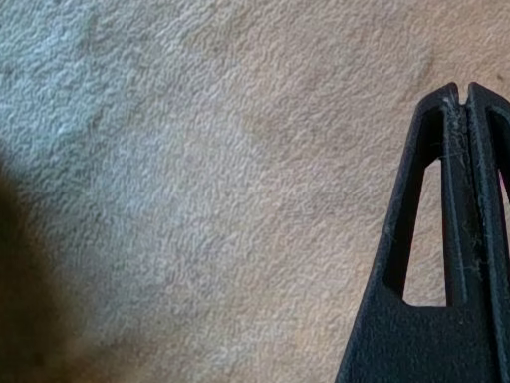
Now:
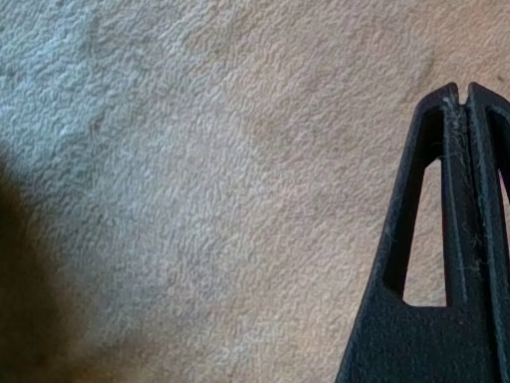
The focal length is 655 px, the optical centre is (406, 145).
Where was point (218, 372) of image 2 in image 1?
[217, 371]
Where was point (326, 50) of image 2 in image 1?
[325, 48]
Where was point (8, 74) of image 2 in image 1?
[5, 72]
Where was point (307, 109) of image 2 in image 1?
[306, 107]
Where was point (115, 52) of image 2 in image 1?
[113, 50]
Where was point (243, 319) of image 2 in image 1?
[242, 318]
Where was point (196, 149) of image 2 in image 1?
[195, 147]
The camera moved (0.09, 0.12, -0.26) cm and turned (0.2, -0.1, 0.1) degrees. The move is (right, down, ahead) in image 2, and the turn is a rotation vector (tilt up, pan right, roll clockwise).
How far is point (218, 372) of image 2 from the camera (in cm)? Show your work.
In image 1: (217, 371)
Lens distortion: small
With the camera's turn undone = (217, 371) rotated by (-0.2, 0.1, -0.1) degrees = (218, 374)
Parallax in y = 374 - 372 = 2 px, too small to triangulate
Depth by eye ~ 63.5 cm
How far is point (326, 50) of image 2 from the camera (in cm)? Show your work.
In image 1: (325, 48)
Lens distortion: small
With the camera's turn undone = (325, 48) rotated by (-0.2, 0.1, -0.1) degrees = (326, 50)
Parallax in x = 326 - 326 = 0 px, too small to triangulate
Depth by eye ~ 64.3 cm
